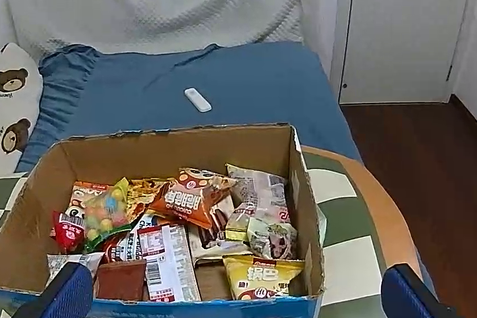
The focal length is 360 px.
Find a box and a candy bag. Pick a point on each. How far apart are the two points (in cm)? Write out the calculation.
Box: pixel (15, 267), depth: about 32.5 cm
Candy bag: pixel (255, 277), depth: about 33.5 cm
Difference in the image plane: about 26.3 cm
Depth difference = 33.5 - 32.5 = 1.0 cm
Distance = sqrt(difference in the image plane^2 + depth difference^2) = sqrt(26.3^2 + 1.0^2) = 26.3 cm
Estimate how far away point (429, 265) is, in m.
1.18
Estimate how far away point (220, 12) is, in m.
1.48
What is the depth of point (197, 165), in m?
0.47
